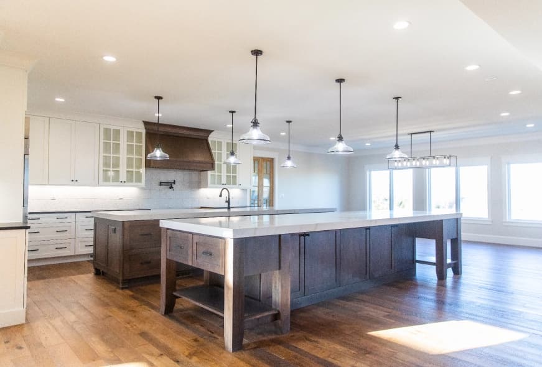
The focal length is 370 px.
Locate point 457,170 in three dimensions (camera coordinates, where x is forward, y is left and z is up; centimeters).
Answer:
(934, -473, 34)

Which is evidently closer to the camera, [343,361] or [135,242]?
[343,361]

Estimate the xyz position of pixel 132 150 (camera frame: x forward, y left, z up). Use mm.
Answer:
(6961, 2619, 628)

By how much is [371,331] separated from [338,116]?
163 inches

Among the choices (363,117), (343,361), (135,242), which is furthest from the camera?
(363,117)

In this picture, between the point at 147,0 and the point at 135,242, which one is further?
the point at 135,242

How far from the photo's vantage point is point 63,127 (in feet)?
20.4

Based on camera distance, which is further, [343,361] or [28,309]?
[28,309]

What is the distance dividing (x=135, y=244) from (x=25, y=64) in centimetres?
225

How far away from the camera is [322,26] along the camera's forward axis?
297cm

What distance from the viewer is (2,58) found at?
351 centimetres

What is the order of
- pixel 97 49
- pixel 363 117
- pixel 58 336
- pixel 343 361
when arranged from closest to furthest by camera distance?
pixel 343 361, pixel 58 336, pixel 97 49, pixel 363 117

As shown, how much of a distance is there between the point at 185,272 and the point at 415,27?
13.1ft

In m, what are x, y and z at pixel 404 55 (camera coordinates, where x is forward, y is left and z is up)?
(3.58, -1.30, 1.25)

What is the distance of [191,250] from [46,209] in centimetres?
454

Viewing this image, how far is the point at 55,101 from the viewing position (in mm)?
5426

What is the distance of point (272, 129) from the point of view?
7660 millimetres

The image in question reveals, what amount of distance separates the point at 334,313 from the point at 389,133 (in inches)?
220

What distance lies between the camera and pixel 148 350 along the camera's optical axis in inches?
105

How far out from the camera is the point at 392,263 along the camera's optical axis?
474 centimetres

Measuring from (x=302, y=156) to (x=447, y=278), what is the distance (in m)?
6.01

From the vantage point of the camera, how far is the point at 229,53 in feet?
11.7

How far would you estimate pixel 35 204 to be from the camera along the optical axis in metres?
6.22
